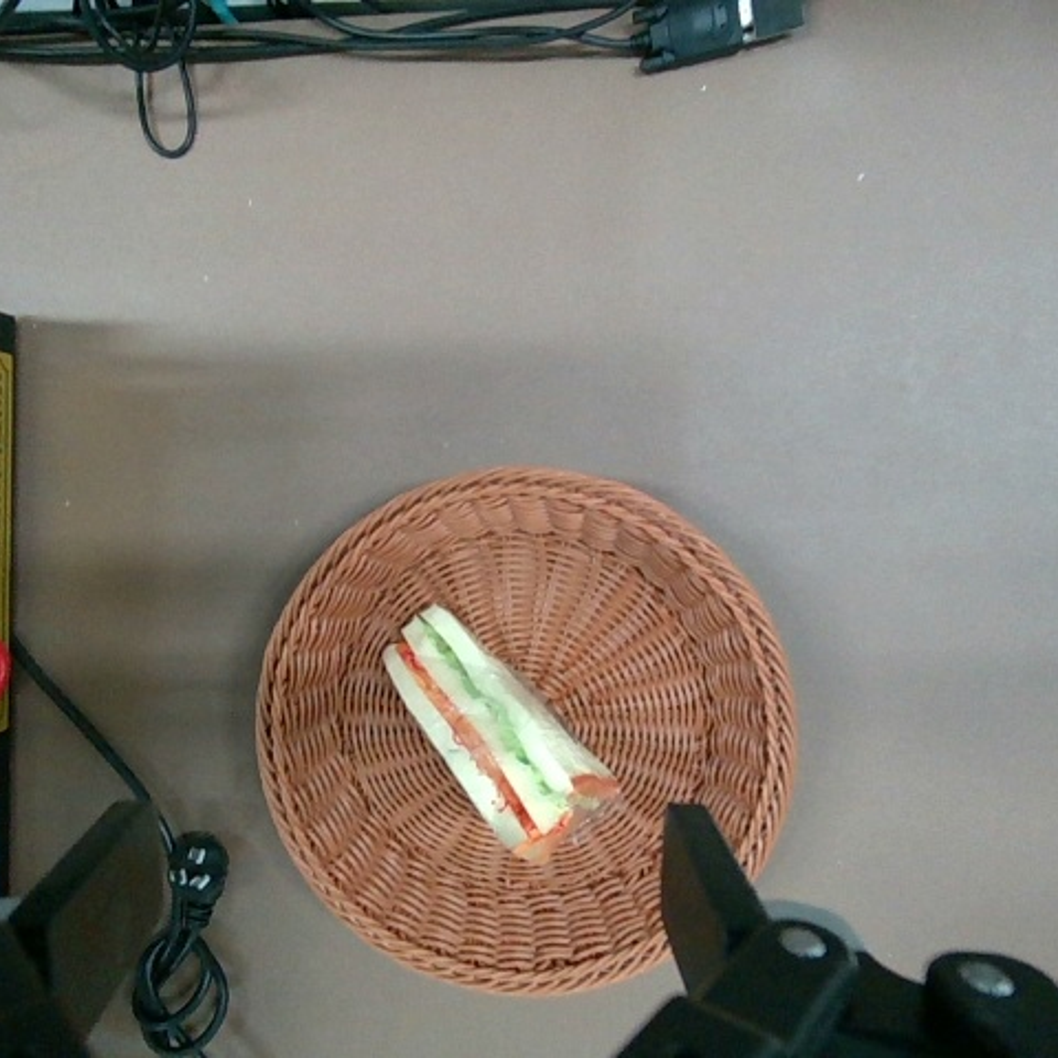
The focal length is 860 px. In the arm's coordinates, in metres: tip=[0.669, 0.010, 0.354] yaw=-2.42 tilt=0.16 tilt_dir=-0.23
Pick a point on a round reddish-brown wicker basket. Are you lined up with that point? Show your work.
Round reddish-brown wicker basket: pixel (580, 578)
Where the gripper would land: (510, 607)
Offset right in the picture: about 0.040 m
Offset up in the picture: about 0.017 m
Picture right, in the arm's axes = (cos(yaw), sin(yaw)) = (cos(-2.42), sin(-2.42)) = (-0.751, -0.661)
Picture up, in the arm's axes = (-sin(yaw), cos(yaw)) = (0.661, -0.751)
Move = offset right * picture right + offset up * picture up = 0.040 * (-0.751, -0.661) + 0.017 * (0.661, -0.751) = (-0.019, -0.039) m
Target = tip + move = (0.669, 0.010) + (-0.019, -0.039) = (0.650, -0.029) m
Distance to move = sqrt((-0.019)^2 + (-0.039)^2) = 0.043 m
Lined up (within 0.02 m)? 0.043 >= 0.02, so no
